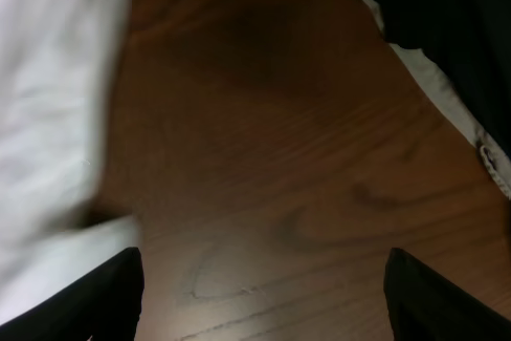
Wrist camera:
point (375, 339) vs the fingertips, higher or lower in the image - Lower.
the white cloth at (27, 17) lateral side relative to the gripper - Left.
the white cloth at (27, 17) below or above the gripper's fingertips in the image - Above.
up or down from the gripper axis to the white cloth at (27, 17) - Up.
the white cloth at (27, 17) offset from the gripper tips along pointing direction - 236 millimeters.
